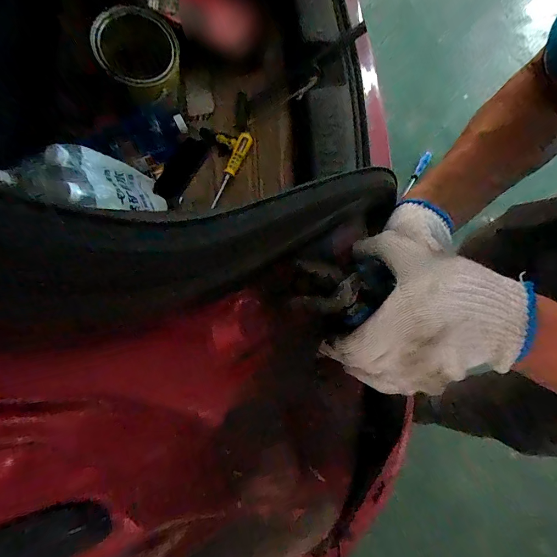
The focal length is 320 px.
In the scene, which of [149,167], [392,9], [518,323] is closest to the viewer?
[518,323]

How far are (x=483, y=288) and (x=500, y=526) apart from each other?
125.7cm

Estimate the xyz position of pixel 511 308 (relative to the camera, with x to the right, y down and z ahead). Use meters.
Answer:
(0.151, 0.020, 0.207)

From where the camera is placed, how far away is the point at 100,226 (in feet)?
1.891

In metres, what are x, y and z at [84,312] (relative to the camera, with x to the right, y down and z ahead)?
(-0.367, 0.065, 0.609)

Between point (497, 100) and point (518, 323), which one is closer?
point (518, 323)

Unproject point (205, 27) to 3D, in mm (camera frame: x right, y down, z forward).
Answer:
(-176, -603, 772)

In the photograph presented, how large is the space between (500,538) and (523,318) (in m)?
1.255

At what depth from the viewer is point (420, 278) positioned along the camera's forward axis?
225 millimetres

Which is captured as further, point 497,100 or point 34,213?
point 34,213

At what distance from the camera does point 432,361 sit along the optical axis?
8.50 inches

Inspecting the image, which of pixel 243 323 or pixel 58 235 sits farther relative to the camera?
pixel 58 235

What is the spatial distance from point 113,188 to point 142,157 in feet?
0.476

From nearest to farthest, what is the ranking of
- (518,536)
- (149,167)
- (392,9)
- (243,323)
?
(243,323) < (149,167) < (518,536) < (392,9)

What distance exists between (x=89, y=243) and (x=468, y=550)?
1.369 metres

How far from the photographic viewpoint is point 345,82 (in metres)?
0.606

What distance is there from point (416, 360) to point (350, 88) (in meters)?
0.570

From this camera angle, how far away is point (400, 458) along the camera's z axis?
32.5 centimetres

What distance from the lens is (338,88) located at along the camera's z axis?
605mm

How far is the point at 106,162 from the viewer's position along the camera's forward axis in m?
0.588

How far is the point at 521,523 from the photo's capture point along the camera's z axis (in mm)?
1023

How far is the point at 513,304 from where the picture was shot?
0.208 metres
